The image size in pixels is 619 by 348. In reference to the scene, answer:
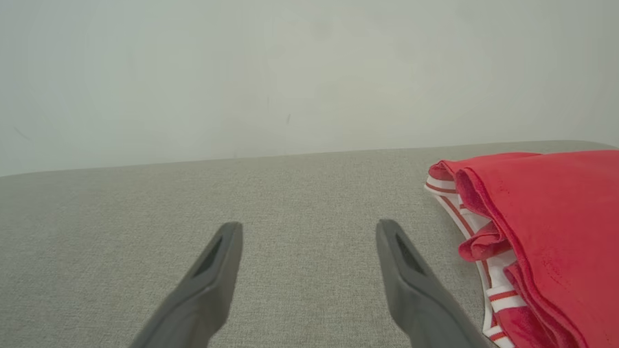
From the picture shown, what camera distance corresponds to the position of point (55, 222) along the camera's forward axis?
1.218ft

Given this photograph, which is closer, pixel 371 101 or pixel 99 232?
pixel 99 232

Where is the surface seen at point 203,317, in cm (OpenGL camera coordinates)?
(-2.5, -3.3, -7.5)

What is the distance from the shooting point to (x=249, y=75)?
0.620 m

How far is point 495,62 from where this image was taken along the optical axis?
560 millimetres

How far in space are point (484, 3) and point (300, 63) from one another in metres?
0.297

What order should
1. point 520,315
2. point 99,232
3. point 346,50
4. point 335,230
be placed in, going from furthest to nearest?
point 346,50
point 99,232
point 335,230
point 520,315

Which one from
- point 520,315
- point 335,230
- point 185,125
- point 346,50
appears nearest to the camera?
point 520,315

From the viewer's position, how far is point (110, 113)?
68.0cm

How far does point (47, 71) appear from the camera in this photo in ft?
2.163

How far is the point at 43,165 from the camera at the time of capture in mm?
752

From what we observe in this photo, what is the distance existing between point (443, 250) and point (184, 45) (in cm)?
55.1

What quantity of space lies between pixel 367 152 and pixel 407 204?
0.494 feet

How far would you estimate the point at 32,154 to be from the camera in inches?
29.21

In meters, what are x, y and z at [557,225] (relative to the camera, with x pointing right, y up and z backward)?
(0.157, -0.032, -0.202)

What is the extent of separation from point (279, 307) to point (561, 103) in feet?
1.990

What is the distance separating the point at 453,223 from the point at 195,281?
26.6 centimetres

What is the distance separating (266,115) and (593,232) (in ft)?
1.760

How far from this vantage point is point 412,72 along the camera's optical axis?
584mm

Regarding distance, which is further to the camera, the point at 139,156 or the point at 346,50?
the point at 139,156

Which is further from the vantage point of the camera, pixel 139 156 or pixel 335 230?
pixel 139 156

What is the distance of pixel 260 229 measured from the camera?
313mm

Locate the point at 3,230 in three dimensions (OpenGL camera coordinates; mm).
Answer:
(-345, -64, -372)
